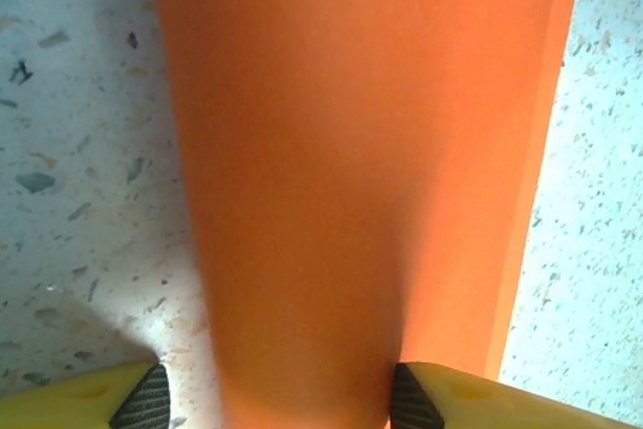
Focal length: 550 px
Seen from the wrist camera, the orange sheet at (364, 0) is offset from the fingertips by 1.0 cm to the right.
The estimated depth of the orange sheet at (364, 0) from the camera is 6.8 cm.
